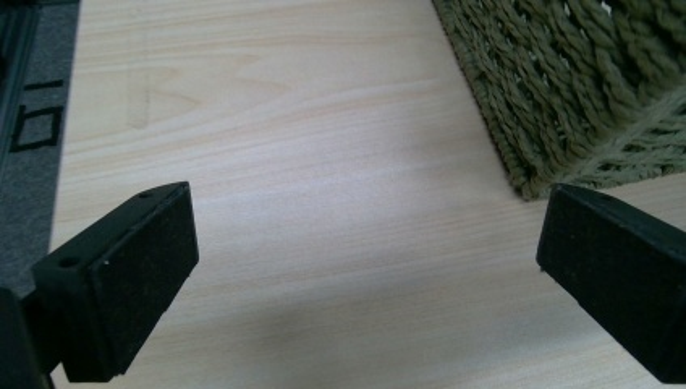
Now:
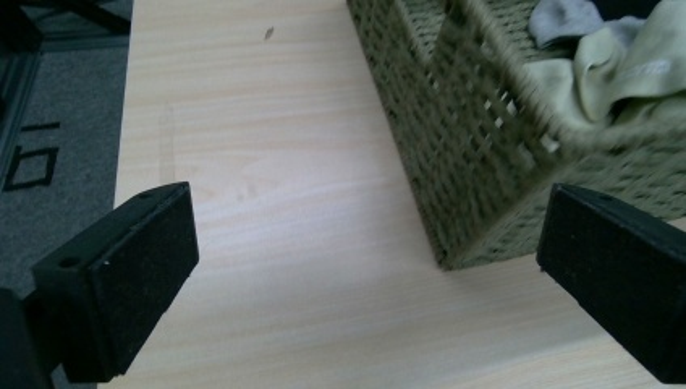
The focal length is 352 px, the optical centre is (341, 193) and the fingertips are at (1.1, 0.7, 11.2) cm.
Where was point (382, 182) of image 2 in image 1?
[430, 85]
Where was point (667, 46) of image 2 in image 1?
out of view
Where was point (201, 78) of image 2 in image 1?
out of view
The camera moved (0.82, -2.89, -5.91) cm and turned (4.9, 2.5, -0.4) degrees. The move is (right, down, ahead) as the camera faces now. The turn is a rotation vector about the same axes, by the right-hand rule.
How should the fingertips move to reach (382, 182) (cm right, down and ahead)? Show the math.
Same point in image 1: (430, 85)
Lens distortion: small
With the camera's turn undone = (430, 85) rotated by (-4.9, -2.5, 0.4) degrees = (413, 119)
Parallax in y = 119 - 182 = -63 px
Pixels from centre = 119 - 193 = -74 px
Depth = (focal length * move down - pixels from centre * move ahead) / parallax = (352 * (-2.89) - (-74) * (-5.91)) / (-63) = (-1017.28 - 437.34) / (-63) = -1454.62 / (-63) = 23.1 cm
Right of the camera = (x - centre x) * depth / focal length = (382 - 341) * 23.1 / 352 = 2.7 cm
Down from the camera = (y - centre y) * depth / focal length = (182 - 193) * 23.1 / 352 = -0.7 cm
Offset = (right, down, depth) - fingertips = (2.7, -0.7, 23.1) - (1.1, 0.7, 11.2) = (1.6, -1.4, 11.9) cm
Is that point where the fingertips would close? no
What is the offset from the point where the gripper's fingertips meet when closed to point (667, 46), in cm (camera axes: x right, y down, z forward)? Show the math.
Same point in image 1: out of view, so can't triangulate
Estimated depth ≈ 20.1 cm
Right of the camera ≈ 18.8 cm
Down from the camera ≈ -8.5 cm
Offset = (right, down, depth) - fingertips = (18.8, -8.5, 20.1) - (1.1, 0.7, 11.2) = (17.7, -9.2, 8.9) cm
Is that point where the fingertips would close? no
